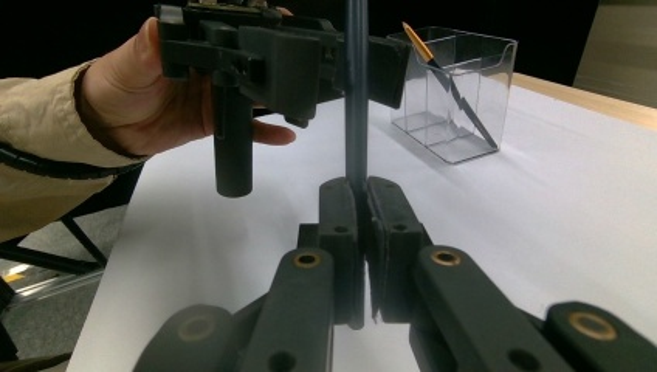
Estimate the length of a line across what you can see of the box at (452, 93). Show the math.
True size ≈ 12.5 cm
Edges: (441, 157), (463, 32)
Size in the image = √((463 − 441)² + (157 − 32)²) = 127 px
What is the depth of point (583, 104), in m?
0.409
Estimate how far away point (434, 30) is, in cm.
35.8
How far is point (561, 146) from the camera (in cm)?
31.5
